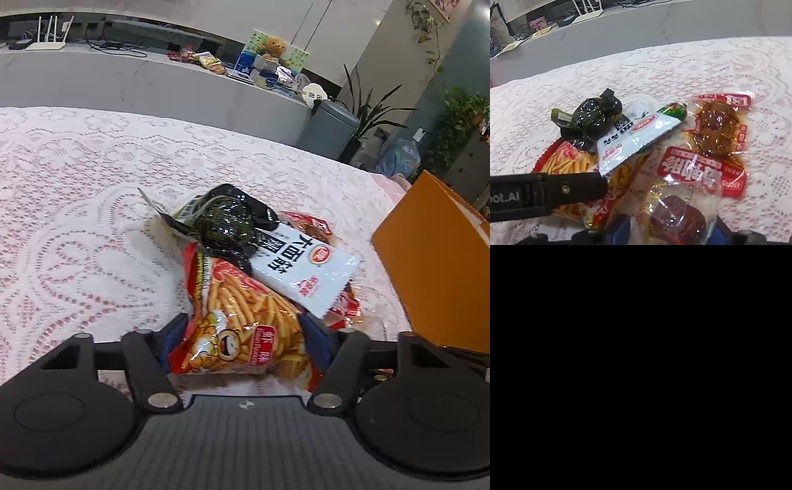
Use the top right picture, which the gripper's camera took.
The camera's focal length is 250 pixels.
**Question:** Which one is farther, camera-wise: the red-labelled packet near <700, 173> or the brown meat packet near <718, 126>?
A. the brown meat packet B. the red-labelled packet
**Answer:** A

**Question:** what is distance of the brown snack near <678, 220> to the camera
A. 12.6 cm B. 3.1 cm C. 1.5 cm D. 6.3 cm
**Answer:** A

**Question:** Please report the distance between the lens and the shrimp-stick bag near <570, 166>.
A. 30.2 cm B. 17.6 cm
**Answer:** B

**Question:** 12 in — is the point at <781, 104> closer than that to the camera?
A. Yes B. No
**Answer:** A

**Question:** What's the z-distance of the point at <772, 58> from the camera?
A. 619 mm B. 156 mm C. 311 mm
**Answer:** C

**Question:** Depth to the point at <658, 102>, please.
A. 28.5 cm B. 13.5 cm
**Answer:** A

